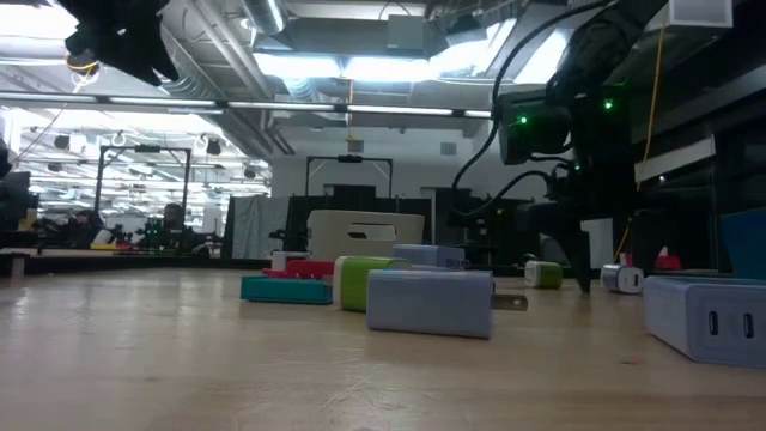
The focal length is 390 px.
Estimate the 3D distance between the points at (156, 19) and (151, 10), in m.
0.043
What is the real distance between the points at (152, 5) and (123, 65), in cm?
12.7
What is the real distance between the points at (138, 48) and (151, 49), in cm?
2.1
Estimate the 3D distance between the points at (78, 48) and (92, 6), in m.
0.085
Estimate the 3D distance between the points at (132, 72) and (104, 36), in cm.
4.9
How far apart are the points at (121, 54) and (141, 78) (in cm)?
3.5
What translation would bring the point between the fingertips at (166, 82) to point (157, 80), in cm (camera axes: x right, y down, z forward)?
-1.9, -0.5, 1.0
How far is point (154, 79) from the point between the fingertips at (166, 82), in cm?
2.3
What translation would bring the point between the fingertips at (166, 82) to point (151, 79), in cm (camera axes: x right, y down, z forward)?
-2.4, -0.5, 0.3
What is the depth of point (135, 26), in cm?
42.7
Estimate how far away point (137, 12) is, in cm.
42.1
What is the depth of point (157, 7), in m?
0.438
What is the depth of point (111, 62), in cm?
51.2
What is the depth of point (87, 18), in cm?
45.1
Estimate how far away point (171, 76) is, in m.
0.518
